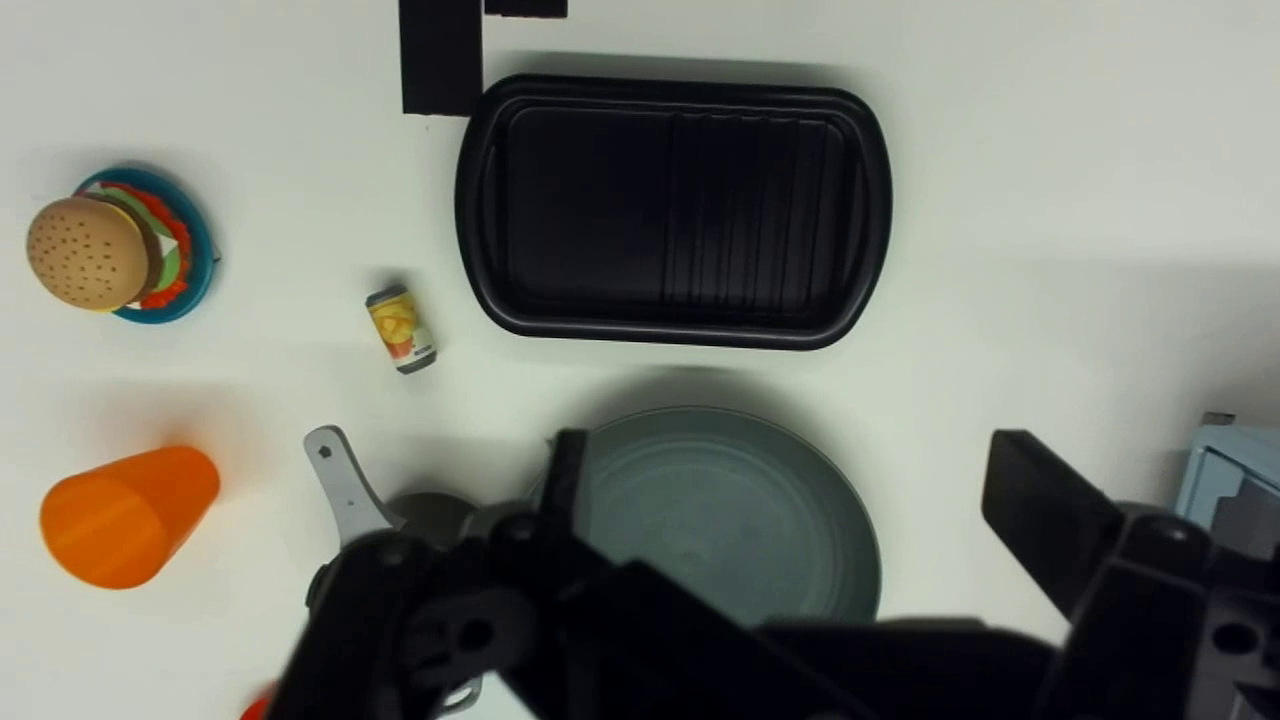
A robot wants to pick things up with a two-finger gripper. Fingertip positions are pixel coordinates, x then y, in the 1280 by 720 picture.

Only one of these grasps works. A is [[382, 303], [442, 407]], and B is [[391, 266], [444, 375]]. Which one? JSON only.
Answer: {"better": "B", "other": "finger_hits_object"}

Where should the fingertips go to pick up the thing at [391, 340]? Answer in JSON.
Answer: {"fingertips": [[367, 343], [450, 304]]}

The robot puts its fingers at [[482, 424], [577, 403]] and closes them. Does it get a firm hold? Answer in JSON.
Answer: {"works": false, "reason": "misses"}

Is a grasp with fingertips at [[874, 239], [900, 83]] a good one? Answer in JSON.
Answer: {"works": false, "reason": "finger_hits_object"}

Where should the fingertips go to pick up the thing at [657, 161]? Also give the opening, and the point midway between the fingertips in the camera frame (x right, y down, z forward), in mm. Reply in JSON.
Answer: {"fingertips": [[670, 227], [680, 73]], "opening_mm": 90, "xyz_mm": [20, -127, 444]}

